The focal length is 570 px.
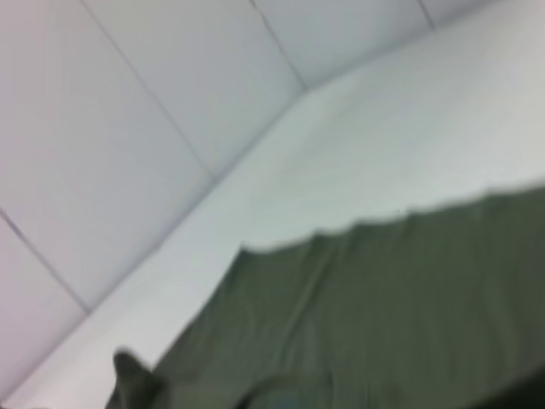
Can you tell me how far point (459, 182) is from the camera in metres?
0.583

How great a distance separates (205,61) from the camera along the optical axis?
1.295m

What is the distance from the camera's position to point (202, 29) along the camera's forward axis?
129.7 cm

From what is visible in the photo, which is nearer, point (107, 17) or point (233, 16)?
point (107, 17)

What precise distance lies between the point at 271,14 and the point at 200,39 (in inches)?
8.02

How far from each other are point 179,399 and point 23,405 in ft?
1.319

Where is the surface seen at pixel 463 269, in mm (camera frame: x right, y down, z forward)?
(153, 52, 459)

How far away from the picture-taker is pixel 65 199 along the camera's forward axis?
3.438 ft

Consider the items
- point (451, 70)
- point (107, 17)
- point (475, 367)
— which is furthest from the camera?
point (107, 17)

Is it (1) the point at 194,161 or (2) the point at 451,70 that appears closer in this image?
(2) the point at 451,70

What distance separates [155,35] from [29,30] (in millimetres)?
259

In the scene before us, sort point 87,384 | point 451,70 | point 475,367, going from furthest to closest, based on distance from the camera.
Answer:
point 451,70, point 87,384, point 475,367

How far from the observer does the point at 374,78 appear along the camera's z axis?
1150 millimetres

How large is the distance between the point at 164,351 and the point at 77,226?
440 millimetres

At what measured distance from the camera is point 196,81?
1.272 m

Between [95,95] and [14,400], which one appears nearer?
[14,400]

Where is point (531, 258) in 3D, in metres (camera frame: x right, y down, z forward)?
(0.189, 0.040, 0.418)

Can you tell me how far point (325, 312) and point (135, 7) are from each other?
2.937 ft

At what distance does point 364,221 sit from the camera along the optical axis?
2.120ft

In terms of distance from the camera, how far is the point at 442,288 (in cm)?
45.5

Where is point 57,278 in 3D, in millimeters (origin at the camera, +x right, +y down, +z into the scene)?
(-375, 130, 1018)

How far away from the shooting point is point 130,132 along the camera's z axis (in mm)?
1151

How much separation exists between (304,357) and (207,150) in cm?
82.5
